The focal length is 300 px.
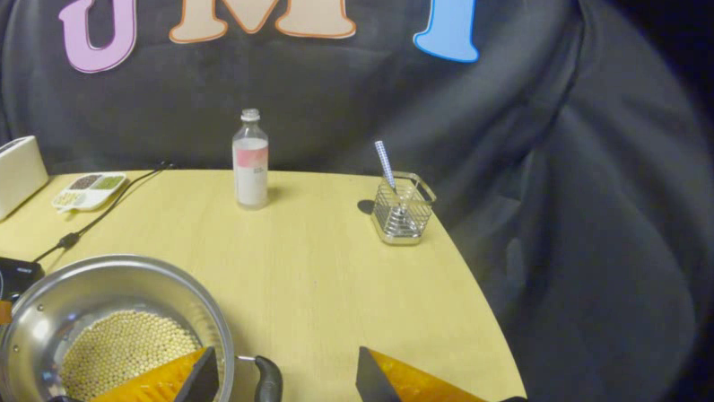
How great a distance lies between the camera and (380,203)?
1.680 feet

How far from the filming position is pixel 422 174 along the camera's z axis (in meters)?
0.751

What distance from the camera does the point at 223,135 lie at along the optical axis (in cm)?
60.7

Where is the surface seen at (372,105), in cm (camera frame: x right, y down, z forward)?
(4.4, -24.5, 62.4)

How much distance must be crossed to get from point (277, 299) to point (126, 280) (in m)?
0.191

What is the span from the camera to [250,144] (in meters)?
0.459

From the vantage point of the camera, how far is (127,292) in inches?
9.40

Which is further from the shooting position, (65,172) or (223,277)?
(65,172)

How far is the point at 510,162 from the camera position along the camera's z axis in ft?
2.473

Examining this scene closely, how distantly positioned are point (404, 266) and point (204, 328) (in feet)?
1.034

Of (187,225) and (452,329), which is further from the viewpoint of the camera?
(187,225)

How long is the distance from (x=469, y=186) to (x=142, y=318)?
2.680ft

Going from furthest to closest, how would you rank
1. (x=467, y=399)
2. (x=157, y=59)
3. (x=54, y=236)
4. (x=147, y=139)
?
1. (x=147, y=139)
2. (x=157, y=59)
3. (x=54, y=236)
4. (x=467, y=399)

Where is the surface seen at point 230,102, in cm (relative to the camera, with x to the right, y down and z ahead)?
(-26.5, -25.7, 56.3)

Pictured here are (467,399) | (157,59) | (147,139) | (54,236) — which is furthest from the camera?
(147,139)

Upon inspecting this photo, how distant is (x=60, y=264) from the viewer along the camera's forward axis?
0.268 m

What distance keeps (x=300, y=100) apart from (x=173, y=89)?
288 millimetres

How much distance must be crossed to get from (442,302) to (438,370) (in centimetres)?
12.4

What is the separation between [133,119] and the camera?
51.5 centimetres

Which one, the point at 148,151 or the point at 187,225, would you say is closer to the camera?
the point at 187,225

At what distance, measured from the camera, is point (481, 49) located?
55.1 cm

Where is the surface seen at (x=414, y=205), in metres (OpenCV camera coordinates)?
(0.093, 0.006, 0.455)

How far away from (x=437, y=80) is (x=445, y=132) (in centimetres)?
14.9
